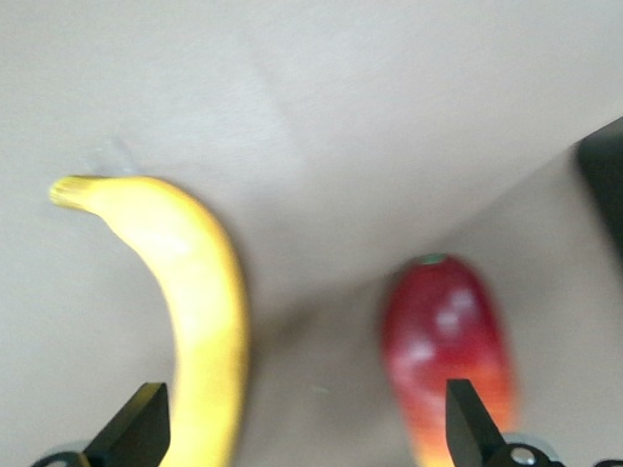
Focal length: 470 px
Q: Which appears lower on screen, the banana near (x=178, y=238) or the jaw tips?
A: the jaw tips
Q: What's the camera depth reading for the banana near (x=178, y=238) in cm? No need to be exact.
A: 23
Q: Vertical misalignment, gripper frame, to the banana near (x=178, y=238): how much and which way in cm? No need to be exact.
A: 4 up
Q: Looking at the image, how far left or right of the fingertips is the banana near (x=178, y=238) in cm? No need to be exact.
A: 7 left
